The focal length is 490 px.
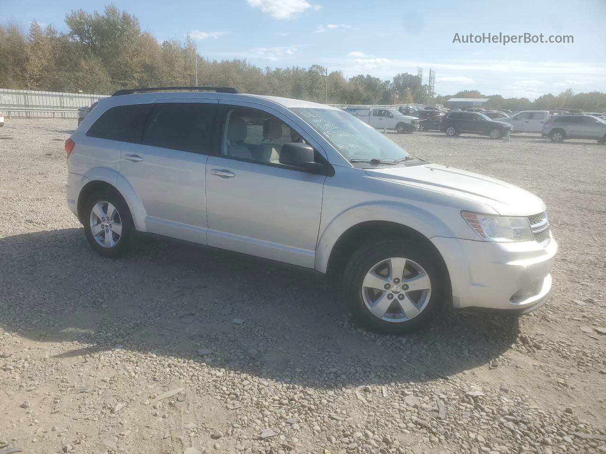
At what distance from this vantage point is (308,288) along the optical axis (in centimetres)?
498

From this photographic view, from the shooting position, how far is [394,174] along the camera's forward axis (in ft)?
13.4

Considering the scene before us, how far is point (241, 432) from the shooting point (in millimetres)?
2797

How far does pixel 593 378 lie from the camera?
137 inches

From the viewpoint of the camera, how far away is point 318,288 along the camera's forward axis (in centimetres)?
500

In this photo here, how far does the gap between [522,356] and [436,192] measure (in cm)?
144

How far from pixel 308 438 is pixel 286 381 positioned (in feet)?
1.95

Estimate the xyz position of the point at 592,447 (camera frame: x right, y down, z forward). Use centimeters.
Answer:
(164, 125, 276)

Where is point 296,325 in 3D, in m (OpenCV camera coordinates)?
(-0.05, 0.84, 4.18)

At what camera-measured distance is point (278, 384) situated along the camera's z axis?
329 cm

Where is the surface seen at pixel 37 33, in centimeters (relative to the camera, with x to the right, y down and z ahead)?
(-2762, -2013, 5069)

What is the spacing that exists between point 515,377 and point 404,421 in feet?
3.43

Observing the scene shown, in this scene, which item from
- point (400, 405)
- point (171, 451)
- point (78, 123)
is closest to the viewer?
point (171, 451)

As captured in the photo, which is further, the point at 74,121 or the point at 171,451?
the point at 74,121

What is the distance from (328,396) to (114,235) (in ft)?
11.1

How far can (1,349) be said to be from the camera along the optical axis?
11.8ft

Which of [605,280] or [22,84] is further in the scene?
[22,84]

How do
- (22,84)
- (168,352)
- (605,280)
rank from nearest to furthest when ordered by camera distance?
(168,352) < (605,280) < (22,84)

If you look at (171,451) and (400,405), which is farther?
(400,405)

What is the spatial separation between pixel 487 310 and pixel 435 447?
1292 millimetres

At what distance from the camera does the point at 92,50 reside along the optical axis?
56.3 metres

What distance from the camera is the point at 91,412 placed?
292cm

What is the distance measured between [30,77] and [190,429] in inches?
2230
